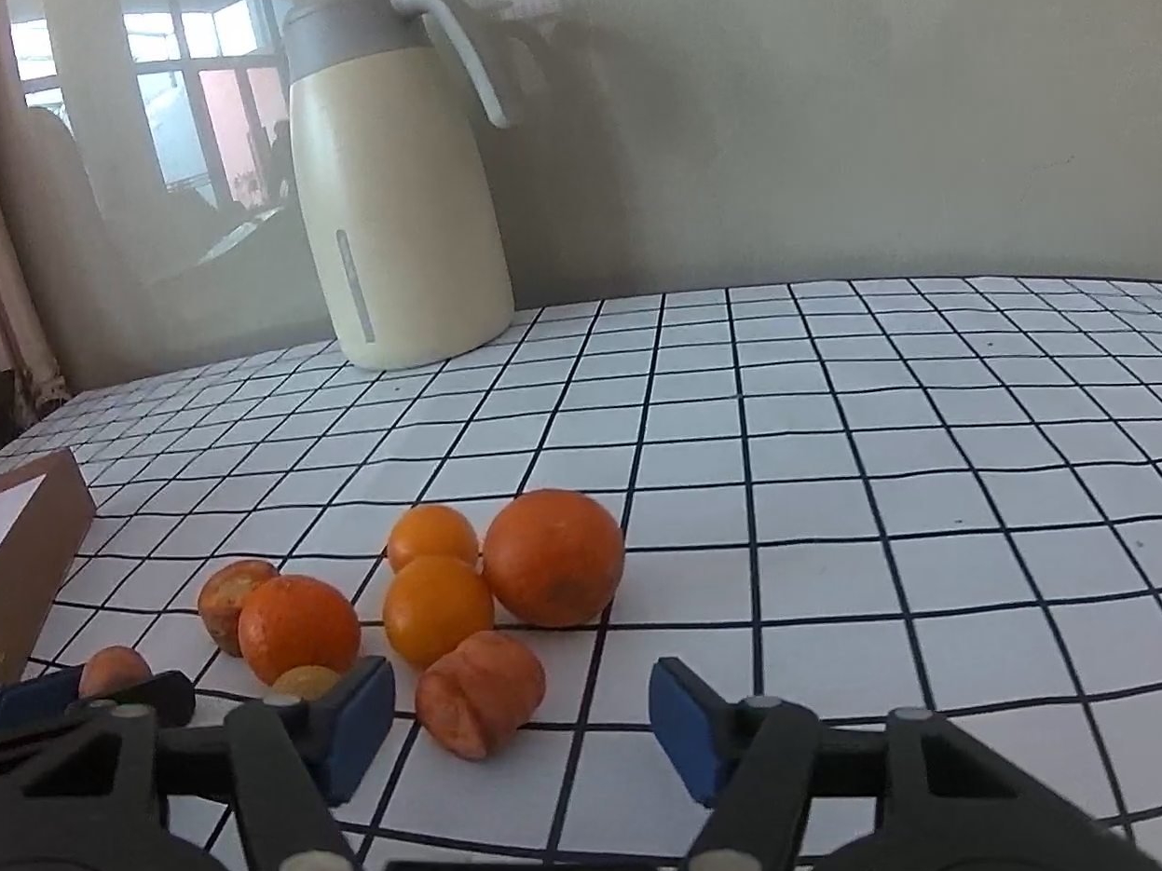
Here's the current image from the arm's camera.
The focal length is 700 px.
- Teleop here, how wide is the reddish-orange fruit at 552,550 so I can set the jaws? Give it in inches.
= 1.6
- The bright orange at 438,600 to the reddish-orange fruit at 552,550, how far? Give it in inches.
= 1.4
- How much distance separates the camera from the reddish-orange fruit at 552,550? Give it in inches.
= 7.7
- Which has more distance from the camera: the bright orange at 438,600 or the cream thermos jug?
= cream thermos jug
